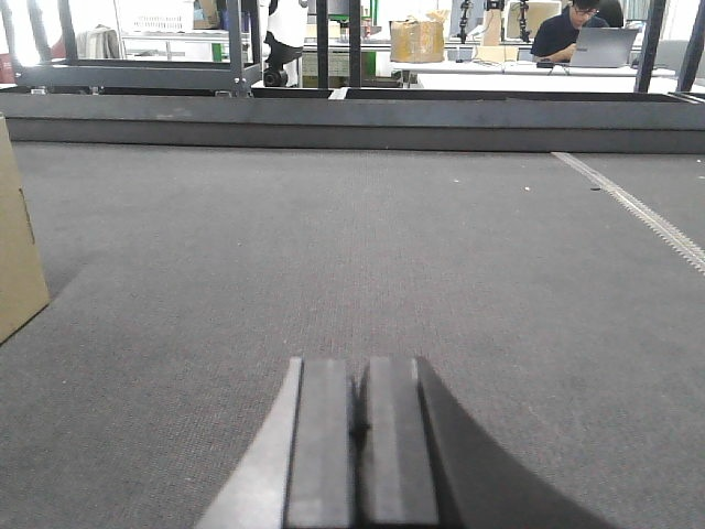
Q1. Of the two, the surface at (364, 364) and the surface at (329, 467), which is closest to the camera? Tell me briefly.
A1. Should be the surface at (329, 467).

Q2. Which one is closer to the lens, the surface at (694, 137) or the surface at (148, 408), in this image? Tell me briefly.
A2. Going with the surface at (148, 408).

Q3. Quick check: how far is the surface at (405, 324) from the surface at (364, 364)? Tell me briefly.
A3. ~5.9 centimetres

